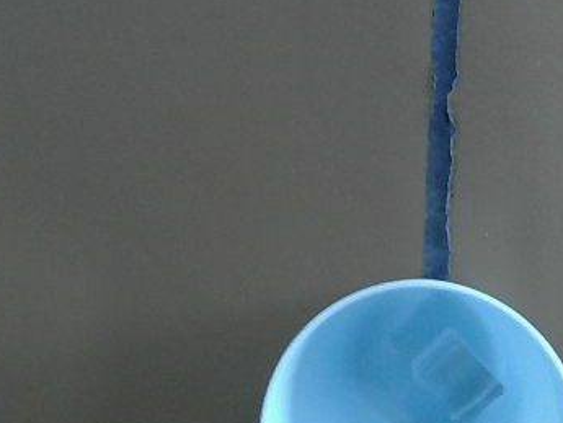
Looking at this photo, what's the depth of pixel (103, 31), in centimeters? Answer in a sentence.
Pixel (103, 31) appears at a camera distance of 28.0 centimetres.
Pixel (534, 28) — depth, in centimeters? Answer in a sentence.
Pixel (534, 28) sits 25.1 centimetres from the camera.
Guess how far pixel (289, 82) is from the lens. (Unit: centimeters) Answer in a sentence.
In camera coordinates, pixel (289, 82) has a depth of 26.8 centimetres.
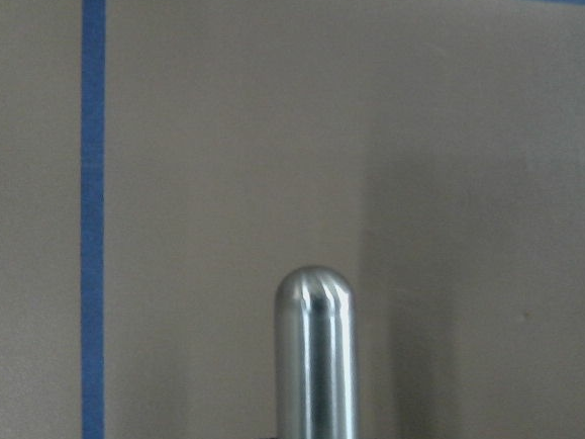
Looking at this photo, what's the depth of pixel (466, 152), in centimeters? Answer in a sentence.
Pixel (466, 152) appears at a camera distance of 22.8 centimetres.
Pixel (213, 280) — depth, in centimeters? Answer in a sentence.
Pixel (213, 280) sits 21.5 centimetres from the camera.
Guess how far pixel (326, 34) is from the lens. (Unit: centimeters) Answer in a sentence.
In camera coordinates, pixel (326, 34) has a depth of 21.5 centimetres.
